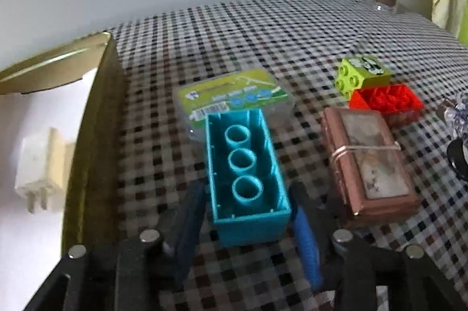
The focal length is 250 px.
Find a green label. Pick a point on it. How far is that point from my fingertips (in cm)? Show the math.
Where the fingertips would meet: at (244, 191), depth ≈ 13.1 cm
Green label: at (232, 97), depth ≈ 16.6 cm
Forward = object depth − fingertip depth = 16.6 − 13.1 = 3.5 cm
Right of the fingertips ≈ -0.8 cm
Down from the fingertips ≈ -5.5 cm
Total distance = √(forward² + right² + down²) = √(3.5² + (-0.8)² + (-5.5)²) = 6.6 cm
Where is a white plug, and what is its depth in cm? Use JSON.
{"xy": [35, 166], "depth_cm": 11.9}
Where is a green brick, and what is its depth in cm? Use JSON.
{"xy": [362, 71], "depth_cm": 18.6}
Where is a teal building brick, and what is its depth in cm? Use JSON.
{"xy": [246, 176], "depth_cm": 10.1}
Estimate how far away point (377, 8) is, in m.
0.42
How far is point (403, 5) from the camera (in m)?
0.51
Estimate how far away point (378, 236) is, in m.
0.12
